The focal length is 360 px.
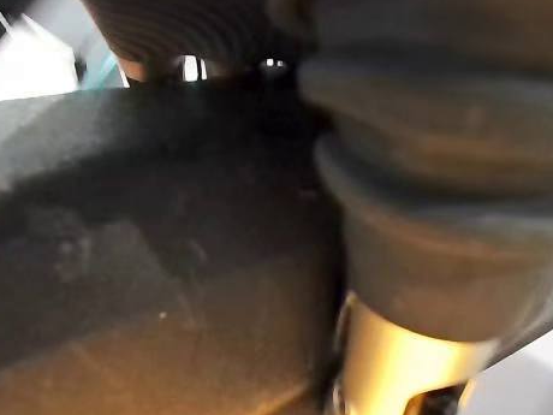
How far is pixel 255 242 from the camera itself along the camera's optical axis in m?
0.066

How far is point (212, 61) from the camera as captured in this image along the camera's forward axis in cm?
8.1

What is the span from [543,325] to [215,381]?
11.9cm

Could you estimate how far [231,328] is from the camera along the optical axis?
65 millimetres

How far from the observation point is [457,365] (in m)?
0.063

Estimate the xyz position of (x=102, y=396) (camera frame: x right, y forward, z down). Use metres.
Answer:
(-0.029, 0.057, 0.031)

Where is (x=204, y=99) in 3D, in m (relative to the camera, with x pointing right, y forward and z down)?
(-0.016, 0.082, -0.024)

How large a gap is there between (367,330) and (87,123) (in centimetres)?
6.6

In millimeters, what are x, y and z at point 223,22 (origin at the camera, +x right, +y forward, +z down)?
(-10, 69, -34)

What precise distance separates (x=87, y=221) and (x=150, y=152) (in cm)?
1.8

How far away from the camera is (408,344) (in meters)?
0.062

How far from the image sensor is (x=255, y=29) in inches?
2.80

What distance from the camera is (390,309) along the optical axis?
0.061 m

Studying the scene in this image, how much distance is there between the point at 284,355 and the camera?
73mm

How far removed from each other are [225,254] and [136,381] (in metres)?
0.027

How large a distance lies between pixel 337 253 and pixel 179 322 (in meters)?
0.032

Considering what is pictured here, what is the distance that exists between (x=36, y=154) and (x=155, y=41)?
0.032 m

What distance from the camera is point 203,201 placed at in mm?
67
